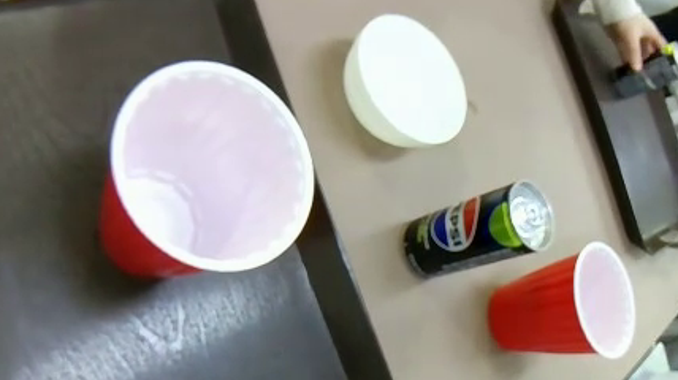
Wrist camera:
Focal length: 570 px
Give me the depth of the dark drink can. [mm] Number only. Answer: 410
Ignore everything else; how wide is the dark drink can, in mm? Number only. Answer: 48
